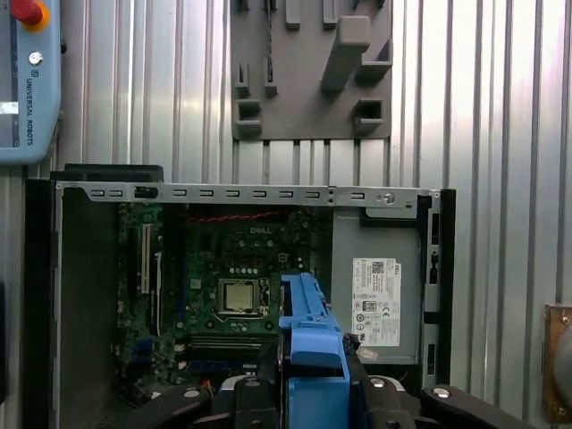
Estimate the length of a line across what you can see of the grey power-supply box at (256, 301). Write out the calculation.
Physical size ≈ 35.7 cm
Edge pixels: (25, 296), (450, 306)
Size in pixels = √((450 − 25)² + (306 − 296)²) = 425 px
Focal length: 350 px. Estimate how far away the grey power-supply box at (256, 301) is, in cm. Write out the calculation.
Depth = focal length × physical size / size in pixels = 350 × 35.7 / 425 = 29.4 cm
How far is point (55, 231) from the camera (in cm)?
29.6
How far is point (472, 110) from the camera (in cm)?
46.6
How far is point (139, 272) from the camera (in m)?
0.440
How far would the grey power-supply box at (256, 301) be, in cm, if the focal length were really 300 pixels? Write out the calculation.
Depth = focal length × physical size / size in pixels = 300 × 35.7 / 425 = 25.2 cm
